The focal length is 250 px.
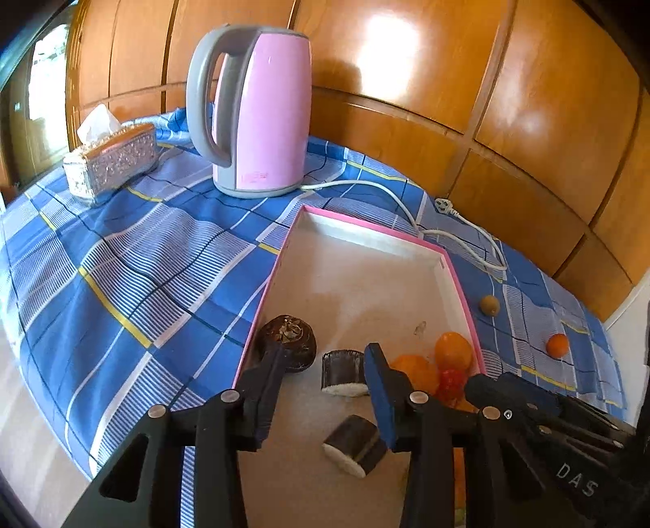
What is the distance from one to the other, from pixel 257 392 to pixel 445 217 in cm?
45.8

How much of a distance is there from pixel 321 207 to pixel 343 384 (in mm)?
239

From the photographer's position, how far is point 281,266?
0.720ft

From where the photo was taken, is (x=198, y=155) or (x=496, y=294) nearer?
(x=496, y=294)

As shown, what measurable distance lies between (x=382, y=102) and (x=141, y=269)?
0.461m

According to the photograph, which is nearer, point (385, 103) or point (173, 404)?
point (173, 404)

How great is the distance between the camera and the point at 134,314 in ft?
0.537

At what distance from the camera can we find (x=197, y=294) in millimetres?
199

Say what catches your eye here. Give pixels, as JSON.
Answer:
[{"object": "dark round fruit", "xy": [291, 343]}]

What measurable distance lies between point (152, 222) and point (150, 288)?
0.123 m

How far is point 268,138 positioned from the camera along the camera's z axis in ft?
0.880

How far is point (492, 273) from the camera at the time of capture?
32.7 centimetres

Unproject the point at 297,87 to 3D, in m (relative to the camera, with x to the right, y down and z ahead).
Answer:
(-0.031, -0.243, 0.240)

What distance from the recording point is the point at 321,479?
0.121 m

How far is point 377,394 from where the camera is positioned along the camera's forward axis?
0.087m

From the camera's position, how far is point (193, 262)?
0.734 feet

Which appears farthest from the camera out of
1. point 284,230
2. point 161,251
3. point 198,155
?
point 198,155

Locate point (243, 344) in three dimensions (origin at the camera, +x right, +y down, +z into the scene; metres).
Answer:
(-0.060, 0.046, 0.178)
